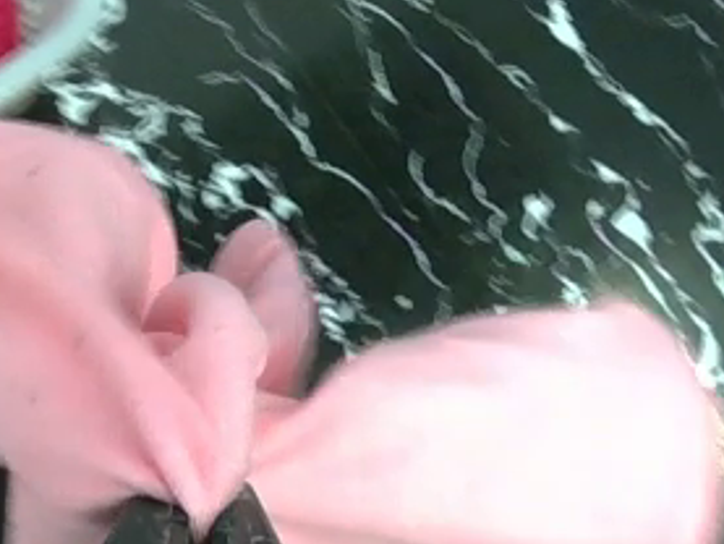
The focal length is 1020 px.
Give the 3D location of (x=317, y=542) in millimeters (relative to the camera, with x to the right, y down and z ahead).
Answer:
(-7, 42, 157)

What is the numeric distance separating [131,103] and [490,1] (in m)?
0.191

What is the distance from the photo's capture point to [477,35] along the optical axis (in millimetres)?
540

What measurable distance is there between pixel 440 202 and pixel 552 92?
0.084 metres

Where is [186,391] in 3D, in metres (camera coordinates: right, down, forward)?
(-0.025, 0.017, 0.144)

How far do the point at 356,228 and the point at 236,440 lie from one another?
361 millimetres

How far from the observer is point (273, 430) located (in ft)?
0.496

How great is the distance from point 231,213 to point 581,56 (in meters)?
0.198

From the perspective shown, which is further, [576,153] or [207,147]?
[576,153]

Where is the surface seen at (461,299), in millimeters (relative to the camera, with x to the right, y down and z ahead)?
(46, 14, 502)

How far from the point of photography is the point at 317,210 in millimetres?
500

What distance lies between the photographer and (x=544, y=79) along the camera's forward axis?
0.540 meters

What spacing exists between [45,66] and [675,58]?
1.077 feet

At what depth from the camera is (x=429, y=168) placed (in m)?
0.516

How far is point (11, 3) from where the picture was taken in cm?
43.1

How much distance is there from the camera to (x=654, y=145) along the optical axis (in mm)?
542

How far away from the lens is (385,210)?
1.661 ft

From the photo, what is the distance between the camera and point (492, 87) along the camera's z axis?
0.534 m
